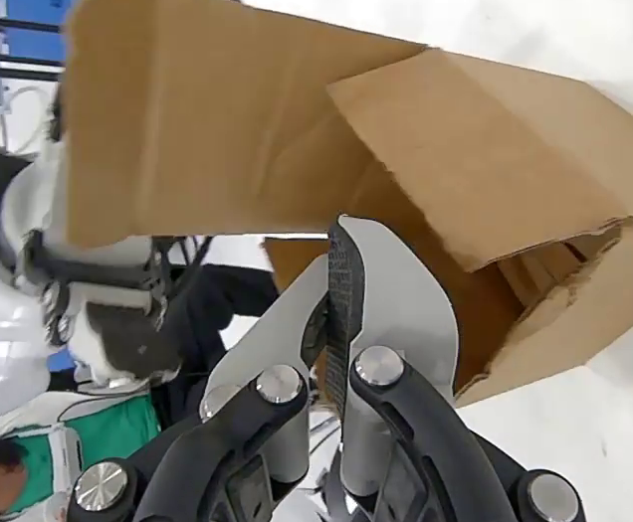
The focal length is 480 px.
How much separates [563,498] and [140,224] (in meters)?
0.13

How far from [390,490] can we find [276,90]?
111 millimetres

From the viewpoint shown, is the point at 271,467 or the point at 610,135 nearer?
the point at 271,467

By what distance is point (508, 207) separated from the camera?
10.4 centimetres

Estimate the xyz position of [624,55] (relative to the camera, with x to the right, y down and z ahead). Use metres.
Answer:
(0.112, -0.075, 0.166)

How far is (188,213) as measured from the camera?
0.516 feet

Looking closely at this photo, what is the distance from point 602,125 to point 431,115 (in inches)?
2.38

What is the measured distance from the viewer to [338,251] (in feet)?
0.36

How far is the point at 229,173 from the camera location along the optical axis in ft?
0.51

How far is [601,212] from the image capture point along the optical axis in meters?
0.10

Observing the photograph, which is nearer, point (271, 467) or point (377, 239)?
point (271, 467)

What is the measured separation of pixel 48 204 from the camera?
0.18 meters

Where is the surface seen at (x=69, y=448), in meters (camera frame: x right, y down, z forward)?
(-0.559, 0.425, 1.102)

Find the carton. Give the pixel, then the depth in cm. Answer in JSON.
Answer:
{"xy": [526, 161], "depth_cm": 11.1}

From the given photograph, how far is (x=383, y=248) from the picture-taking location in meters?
0.11

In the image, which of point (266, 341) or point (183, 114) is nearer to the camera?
point (266, 341)

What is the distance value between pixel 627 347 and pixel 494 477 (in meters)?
0.14

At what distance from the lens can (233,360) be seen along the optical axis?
95 millimetres
